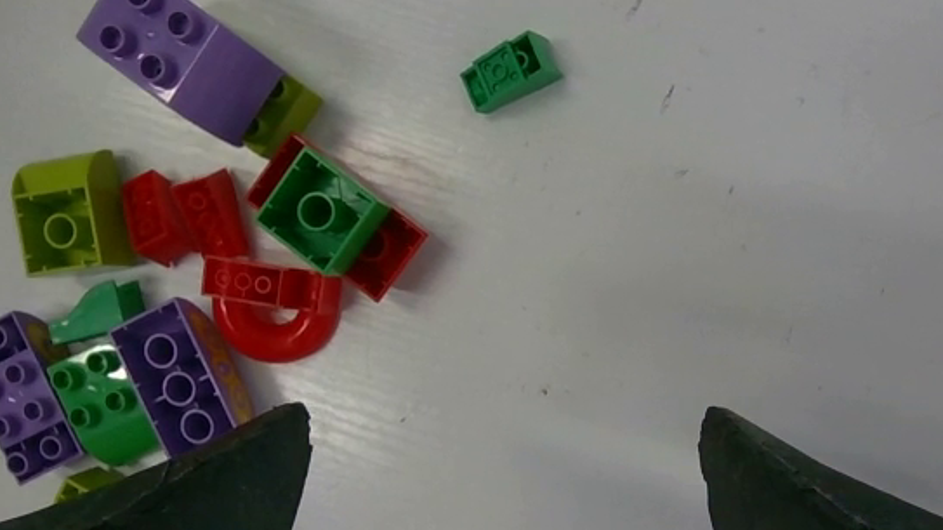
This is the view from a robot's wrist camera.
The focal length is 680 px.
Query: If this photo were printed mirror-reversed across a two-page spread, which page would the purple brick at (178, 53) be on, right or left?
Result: right
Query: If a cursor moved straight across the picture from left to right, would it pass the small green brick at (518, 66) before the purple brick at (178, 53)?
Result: no
